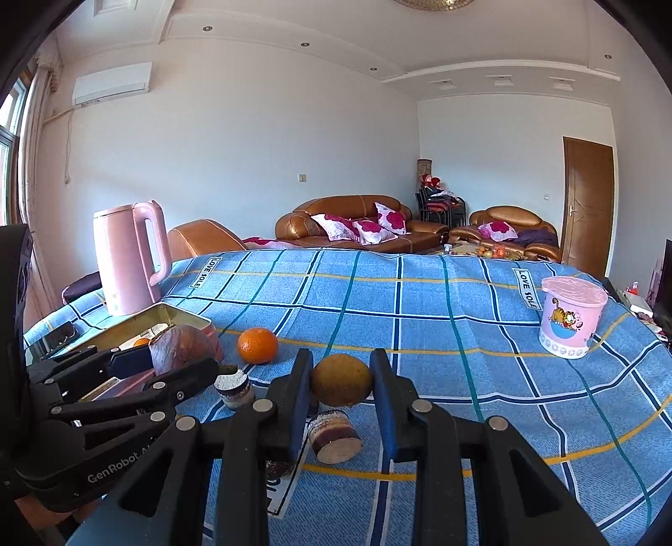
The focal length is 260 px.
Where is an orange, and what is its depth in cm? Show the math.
Location: (257, 344)
Edge pixels: (257, 327), (257, 364)
Apparent span = 364 - 327 = 37 px
True span: about 4.1 cm
Distance from the camera = focal length * true span / apparent span = 260 * 4.1 / 37 = 28.8 cm
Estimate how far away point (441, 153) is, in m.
3.736
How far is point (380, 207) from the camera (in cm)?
311.2
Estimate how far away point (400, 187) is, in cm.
382.8
